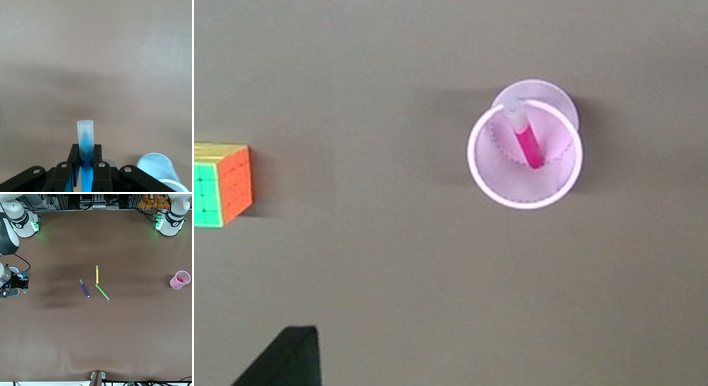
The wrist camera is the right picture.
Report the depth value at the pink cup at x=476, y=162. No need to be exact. 54 centimeters.
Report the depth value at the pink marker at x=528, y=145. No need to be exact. 59 centimeters.
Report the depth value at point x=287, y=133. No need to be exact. 67 centimeters.
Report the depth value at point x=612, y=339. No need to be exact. 68 centimeters.
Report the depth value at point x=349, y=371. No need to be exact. 75 centimeters.
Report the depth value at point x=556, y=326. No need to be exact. 68 centimeters.
